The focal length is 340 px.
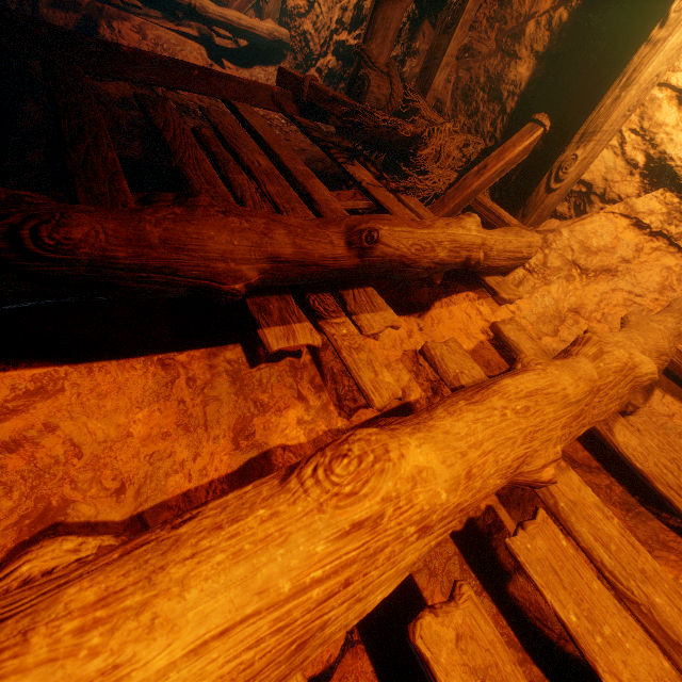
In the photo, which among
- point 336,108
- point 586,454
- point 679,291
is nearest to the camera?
point 586,454

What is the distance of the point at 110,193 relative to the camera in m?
1.62

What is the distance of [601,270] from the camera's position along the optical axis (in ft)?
8.96

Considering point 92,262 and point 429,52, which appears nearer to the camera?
point 92,262

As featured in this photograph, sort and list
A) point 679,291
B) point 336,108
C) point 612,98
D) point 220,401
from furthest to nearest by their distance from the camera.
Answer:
1. point 336,108
2. point 679,291
3. point 612,98
4. point 220,401

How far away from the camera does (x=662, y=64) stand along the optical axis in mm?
2342

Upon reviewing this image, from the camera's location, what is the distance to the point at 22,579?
0.57 m

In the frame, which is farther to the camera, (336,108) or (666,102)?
(336,108)

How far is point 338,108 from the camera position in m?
3.41

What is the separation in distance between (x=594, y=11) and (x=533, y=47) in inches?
20.9

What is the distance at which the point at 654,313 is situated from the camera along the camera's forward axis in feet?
8.64

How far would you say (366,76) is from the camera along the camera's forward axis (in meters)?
3.74

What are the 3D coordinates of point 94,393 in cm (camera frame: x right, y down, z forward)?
(-93, 20, 129)

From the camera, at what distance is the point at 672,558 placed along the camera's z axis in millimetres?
1647

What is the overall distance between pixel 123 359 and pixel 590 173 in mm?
3769

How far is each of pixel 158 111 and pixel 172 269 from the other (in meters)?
2.10

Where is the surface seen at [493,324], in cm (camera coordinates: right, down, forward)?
(97, -11, 217)

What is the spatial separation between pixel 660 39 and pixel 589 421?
2.72m

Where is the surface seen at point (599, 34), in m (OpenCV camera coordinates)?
(2.09, -2.48, 2.76)

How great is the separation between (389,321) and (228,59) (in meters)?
6.83

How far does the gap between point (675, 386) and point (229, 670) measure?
3.12 meters

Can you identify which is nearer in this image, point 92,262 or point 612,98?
point 92,262

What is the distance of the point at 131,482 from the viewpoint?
1.27 m
